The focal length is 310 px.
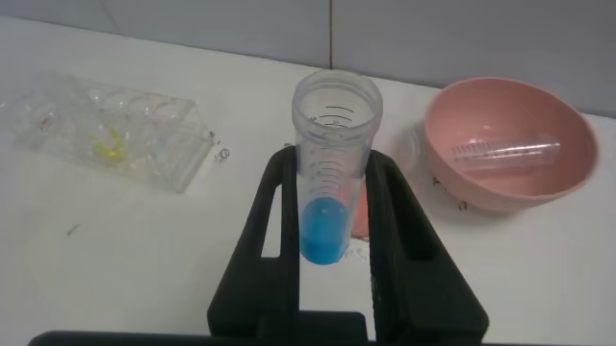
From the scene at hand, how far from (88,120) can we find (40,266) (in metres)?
0.195

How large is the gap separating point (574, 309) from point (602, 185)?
0.499 feet

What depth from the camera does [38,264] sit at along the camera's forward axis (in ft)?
1.073

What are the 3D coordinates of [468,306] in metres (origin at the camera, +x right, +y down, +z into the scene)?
(0.036, 0.029, 0.068)

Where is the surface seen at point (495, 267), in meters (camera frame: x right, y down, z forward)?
(0.179, 0.086, 0.293)

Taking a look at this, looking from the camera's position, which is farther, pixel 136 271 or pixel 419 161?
pixel 419 161

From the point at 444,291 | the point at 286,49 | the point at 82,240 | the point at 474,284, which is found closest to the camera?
the point at 444,291

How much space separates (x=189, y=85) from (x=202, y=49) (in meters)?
0.089

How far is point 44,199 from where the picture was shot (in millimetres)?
374

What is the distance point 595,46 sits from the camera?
0.329m

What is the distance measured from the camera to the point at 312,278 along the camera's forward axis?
0.983ft

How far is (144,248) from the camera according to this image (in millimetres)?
330

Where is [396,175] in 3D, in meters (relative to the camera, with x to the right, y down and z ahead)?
(0.032, 0.000, 0.109)

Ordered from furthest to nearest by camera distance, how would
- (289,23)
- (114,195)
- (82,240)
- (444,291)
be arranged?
(289,23), (114,195), (82,240), (444,291)

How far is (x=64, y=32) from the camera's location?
58.8 centimetres

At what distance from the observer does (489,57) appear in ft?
1.234

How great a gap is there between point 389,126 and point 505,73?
0.514ft

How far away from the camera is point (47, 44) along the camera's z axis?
57.0 cm

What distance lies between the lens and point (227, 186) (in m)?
0.366

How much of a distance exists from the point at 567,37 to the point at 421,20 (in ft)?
0.499

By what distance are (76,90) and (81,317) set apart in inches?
13.83

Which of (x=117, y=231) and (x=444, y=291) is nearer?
(x=444, y=291)

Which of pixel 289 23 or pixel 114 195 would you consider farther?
pixel 289 23
